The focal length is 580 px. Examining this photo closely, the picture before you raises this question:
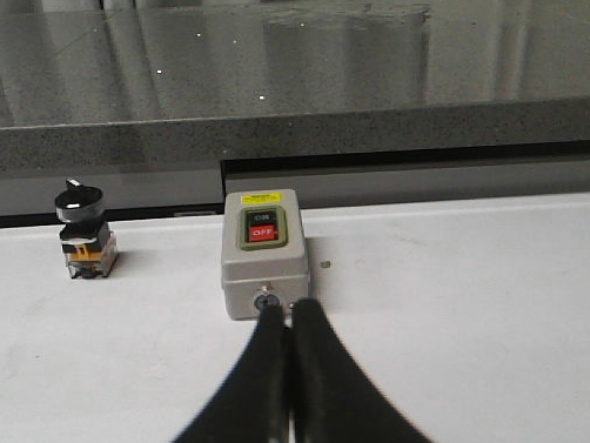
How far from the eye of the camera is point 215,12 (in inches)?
36.94

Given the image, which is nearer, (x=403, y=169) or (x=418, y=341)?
(x=418, y=341)

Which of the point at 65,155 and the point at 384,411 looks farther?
the point at 65,155

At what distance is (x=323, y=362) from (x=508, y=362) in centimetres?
30.4

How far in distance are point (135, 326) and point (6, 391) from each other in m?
0.085

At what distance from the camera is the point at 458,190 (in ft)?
1.768

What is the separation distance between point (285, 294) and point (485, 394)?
136 mm

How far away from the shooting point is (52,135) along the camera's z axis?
1.573 feet

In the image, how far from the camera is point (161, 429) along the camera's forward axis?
1.071ft

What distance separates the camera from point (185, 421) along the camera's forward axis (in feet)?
1.086

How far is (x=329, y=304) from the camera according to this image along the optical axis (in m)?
0.414

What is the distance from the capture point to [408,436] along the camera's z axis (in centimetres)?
7.1

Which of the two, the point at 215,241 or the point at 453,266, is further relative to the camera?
the point at 215,241

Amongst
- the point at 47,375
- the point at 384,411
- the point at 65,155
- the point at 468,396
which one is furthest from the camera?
the point at 65,155

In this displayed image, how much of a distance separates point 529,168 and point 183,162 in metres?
0.312

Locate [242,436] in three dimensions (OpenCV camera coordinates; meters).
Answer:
(-0.006, 0.025, 0.071)

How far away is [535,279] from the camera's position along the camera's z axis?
429 millimetres

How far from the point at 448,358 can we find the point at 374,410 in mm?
304

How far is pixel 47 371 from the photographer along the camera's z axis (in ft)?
1.204

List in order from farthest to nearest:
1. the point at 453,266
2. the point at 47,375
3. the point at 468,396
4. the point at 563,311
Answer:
the point at 453,266 > the point at 563,311 > the point at 47,375 > the point at 468,396

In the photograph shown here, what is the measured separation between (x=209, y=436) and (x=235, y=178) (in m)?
0.458

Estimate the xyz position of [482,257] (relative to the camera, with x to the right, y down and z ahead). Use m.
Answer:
(0.145, 0.028, 0.456)

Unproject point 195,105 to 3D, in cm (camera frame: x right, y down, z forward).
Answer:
(-9.0, -10.5, 51.7)
